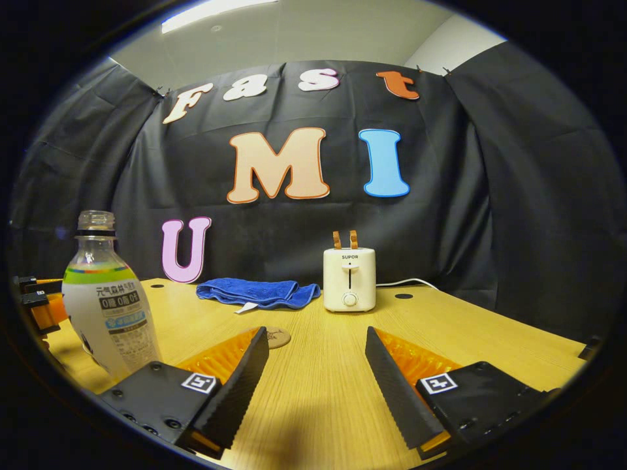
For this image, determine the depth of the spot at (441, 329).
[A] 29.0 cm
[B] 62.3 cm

[A]

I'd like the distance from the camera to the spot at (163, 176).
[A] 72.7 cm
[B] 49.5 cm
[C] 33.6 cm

[A]

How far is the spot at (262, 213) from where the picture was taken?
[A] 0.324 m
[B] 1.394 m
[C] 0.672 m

[C]

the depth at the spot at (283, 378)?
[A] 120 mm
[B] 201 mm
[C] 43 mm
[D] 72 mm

[B]

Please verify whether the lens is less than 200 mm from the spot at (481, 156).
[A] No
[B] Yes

[A]

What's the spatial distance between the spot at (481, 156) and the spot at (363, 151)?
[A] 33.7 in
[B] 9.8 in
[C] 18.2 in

[C]

